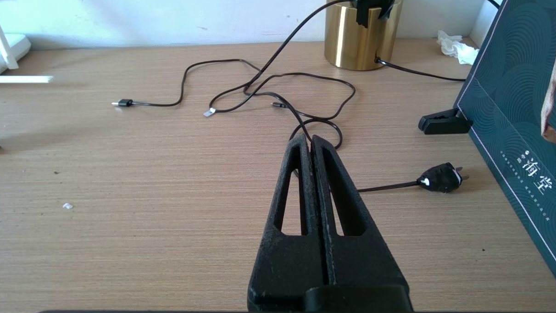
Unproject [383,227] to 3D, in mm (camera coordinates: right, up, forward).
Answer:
(110, -74, 307)

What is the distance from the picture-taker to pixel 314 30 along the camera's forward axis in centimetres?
56.3

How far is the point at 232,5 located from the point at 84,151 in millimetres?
345

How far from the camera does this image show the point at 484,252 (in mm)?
284

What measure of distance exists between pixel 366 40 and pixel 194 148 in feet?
1.008

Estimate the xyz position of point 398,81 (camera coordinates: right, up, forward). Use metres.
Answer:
(0.195, 0.121, 0.476)

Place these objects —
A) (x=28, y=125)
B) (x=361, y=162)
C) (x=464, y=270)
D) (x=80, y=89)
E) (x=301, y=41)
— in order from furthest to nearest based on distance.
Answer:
(x=301, y=41) → (x=80, y=89) → (x=28, y=125) → (x=361, y=162) → (x=464, y=270)

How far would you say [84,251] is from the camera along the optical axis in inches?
11.88

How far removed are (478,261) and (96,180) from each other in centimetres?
42.5

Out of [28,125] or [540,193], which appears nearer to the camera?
[540,193]

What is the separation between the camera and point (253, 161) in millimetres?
372

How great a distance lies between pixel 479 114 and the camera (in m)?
0.373

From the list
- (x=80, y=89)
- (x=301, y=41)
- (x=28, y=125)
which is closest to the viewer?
(x=28, y=125)

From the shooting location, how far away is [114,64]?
548 mm

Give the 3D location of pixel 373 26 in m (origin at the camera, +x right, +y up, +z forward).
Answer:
(0.143, 0.194, 0.440)

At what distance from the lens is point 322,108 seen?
43.9 cm

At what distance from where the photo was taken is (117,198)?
343 millimetres

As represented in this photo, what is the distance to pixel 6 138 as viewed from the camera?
425 millimetres

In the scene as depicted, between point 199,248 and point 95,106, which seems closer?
point 199,248

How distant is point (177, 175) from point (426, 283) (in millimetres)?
289

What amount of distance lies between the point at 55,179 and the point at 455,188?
474 mm

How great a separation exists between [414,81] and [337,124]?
171 millimetres

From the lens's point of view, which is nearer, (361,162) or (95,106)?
(361,162)
